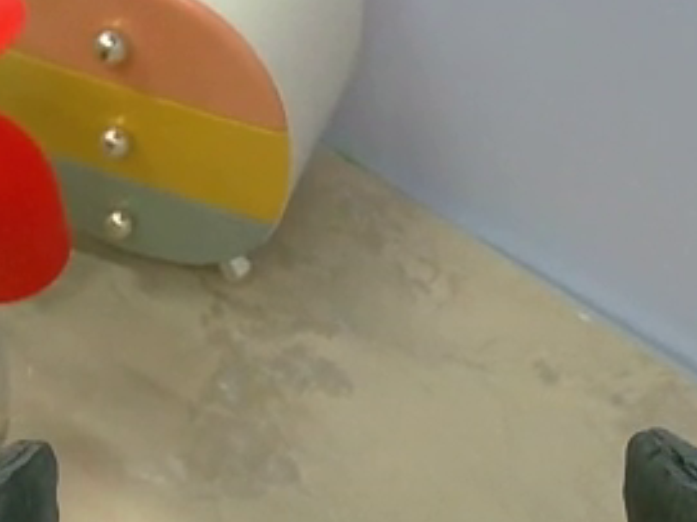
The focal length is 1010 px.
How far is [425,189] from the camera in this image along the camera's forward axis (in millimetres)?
868

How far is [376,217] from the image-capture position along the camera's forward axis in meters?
0.846

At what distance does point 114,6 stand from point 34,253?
0.513ft

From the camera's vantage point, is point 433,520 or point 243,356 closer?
point 433,520

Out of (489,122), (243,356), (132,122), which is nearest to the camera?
(132,122)

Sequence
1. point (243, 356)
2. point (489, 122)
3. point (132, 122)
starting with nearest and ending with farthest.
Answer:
point (132, 122), point (243, 356), point (489, 122)

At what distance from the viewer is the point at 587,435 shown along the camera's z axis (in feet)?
2.384

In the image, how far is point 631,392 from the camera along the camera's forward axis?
757 mm

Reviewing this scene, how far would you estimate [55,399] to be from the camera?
0.695 metres

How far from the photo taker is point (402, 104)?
2.735 feet

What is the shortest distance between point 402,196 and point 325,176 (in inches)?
2.67

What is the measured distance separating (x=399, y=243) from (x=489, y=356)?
126mm

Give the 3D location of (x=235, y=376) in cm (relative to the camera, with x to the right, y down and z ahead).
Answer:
(-8.1, 8.4, 72.4)

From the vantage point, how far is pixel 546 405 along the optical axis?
29.14 inches

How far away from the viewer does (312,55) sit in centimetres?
67.1

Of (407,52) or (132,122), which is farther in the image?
(407,52)

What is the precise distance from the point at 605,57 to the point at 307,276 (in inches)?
10.74

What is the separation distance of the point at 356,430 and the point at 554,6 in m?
0.322

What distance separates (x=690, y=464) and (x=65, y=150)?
2.066ft

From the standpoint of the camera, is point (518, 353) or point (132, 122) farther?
point (518, 353)

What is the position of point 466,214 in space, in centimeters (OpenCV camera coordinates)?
(9.9, -3.7, 85.1)

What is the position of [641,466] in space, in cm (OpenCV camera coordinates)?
(4.2, 2.9, 14.2)

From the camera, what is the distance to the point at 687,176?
71.0 cm
